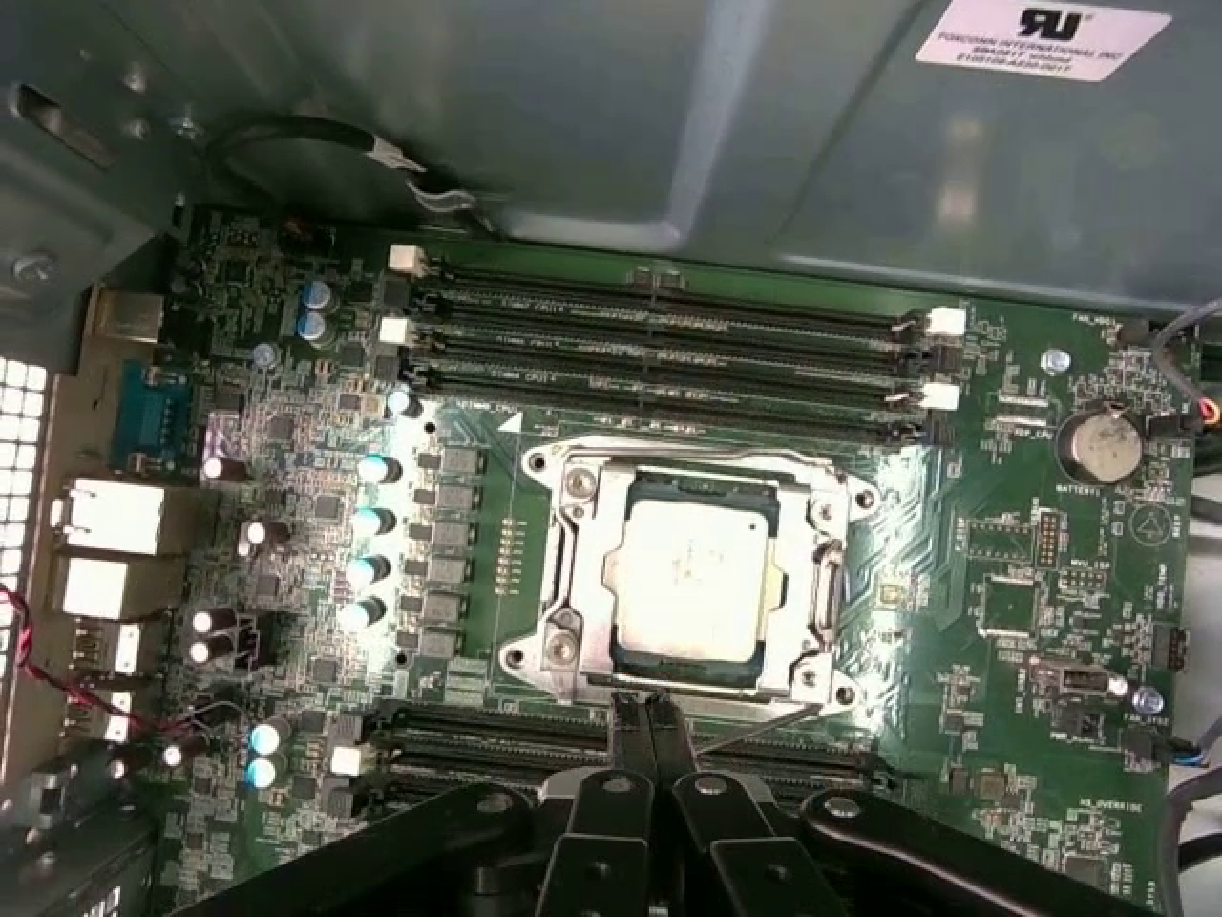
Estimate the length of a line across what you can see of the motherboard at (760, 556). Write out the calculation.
Physical size ≈ 29.1 cm
Opposite edges: (190, 559), (1185, 555)
Size in pixels = √((1185 − 190)² + (559 − 555)²) = 995 px
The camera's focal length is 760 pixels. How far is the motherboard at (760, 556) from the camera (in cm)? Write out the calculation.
Depth = focal length × physical size / size in pixels = 760 × 29.1 / 995 = 22.2 cm
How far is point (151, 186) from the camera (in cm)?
16.9
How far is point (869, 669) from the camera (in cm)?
21.8
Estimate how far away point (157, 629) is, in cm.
21.0
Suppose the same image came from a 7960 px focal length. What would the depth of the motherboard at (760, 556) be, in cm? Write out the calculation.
Depth = focal length × physical size / size in pixels = 7960 × 29.1 / 995 = 232.8 cm
